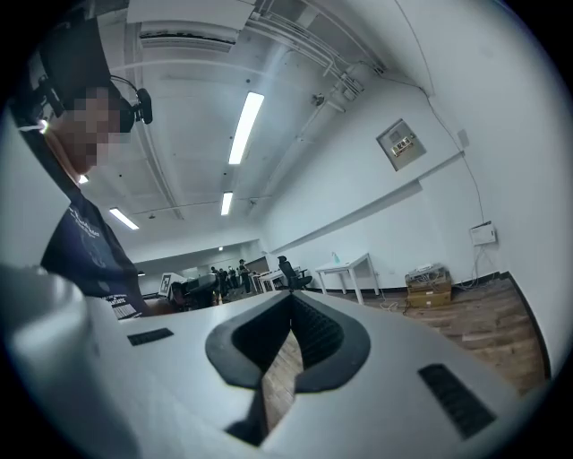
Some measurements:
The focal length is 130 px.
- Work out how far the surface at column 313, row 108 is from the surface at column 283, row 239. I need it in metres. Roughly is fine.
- My estimate is 3.3 m.
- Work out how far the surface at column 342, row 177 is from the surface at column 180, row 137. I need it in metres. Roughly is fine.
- My estimate is 2.9 m.
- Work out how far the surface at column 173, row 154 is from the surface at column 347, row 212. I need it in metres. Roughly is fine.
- My estimate is 3.4 m.
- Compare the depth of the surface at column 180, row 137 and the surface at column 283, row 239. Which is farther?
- Probably the surface at column 283, row 239.
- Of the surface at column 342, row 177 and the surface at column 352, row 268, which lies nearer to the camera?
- the surface at column 352, row 268
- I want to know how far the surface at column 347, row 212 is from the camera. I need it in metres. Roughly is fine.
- Close to 2.1 m.
